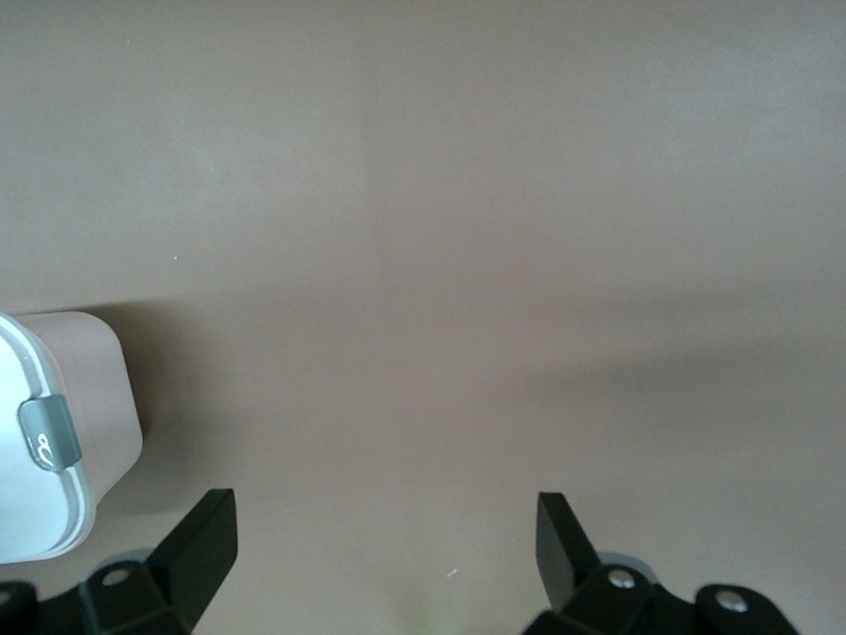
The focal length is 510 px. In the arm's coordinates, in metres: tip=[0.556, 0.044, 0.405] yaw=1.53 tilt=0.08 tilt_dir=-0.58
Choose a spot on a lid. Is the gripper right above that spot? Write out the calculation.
Lid: pixel (45, 496)
Spot straight below the gripper: (428, 306)
Offset right in the image ≈ -0.331 m
Offset up in the image ≈ -0.143 m
Image right, in the arm's axes = (cos(yaw), sin(yaw)) = (cos(1.53), sin(1.53)) = (0.041, 0.999)
Image up, in the arm's axes = (-sin(yaw), cos(yaw)) = (-0.999, 0.041)
Move = offset right × image right + offset up × image up = -0.331 × (0.041, 0.999) + (-0.143) × (-0.999, 0.041) = (0.129, -0.337) m
New position = tip + move = (0.556, 0.044) + (0.129, -0.337) = (0.685, -0.293) m
Distance to move = √(0.129² + (-0.337)²) = 0.361 m
Lined up (within 0.02 m)? 0.361 ≥ 0.02, so no
